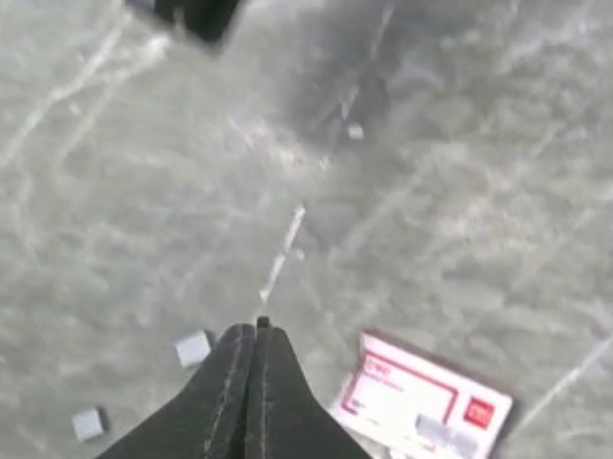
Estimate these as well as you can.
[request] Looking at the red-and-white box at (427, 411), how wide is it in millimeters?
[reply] 40
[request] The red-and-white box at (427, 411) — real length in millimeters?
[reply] 62
